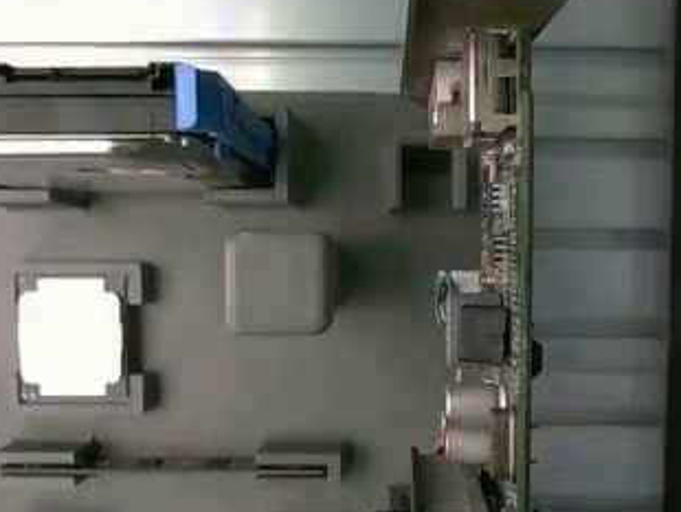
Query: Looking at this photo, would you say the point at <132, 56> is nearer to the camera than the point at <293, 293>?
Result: No.
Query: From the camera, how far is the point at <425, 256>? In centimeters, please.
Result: 37.3
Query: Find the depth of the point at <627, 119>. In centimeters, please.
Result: 36.8
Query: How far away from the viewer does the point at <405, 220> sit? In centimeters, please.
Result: 37.4
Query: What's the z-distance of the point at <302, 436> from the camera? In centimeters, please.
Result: 37.7
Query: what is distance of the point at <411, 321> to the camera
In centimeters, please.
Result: 37.4
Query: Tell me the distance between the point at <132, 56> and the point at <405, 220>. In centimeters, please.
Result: 13.9
